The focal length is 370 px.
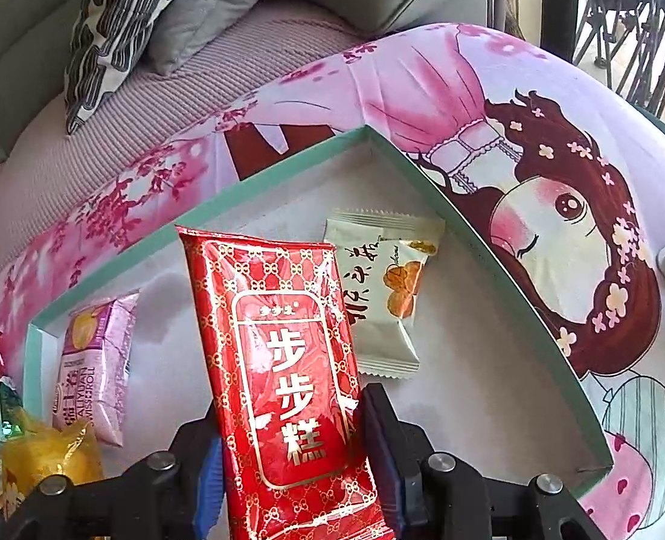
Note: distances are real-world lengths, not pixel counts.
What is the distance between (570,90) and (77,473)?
16.49 inches

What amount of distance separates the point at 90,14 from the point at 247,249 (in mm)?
466

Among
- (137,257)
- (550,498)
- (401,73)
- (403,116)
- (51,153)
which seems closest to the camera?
(550,498)

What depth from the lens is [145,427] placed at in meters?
0.18

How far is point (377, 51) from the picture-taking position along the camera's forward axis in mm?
320

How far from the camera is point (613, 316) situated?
0.15 metres

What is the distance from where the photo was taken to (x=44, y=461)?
10.7 cm

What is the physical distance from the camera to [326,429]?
100 millimetres

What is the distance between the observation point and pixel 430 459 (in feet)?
0.25

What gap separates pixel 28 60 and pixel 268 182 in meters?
0.87

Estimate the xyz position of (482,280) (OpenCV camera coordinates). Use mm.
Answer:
(75, 4, 174)

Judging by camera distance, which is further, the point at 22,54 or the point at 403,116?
the point at 22,54

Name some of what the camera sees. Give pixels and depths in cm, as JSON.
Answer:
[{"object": "cream wrapper", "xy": [381, 309], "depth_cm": 16.5}]

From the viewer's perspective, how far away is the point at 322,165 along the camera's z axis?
0.23 metres

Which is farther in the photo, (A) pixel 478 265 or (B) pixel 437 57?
(B) pixel 437 57

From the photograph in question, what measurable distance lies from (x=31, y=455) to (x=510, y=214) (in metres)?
0.28

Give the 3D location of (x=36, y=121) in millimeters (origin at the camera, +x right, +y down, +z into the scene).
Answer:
(-633, -344, 574)

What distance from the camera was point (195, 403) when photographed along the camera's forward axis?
0.18 metres
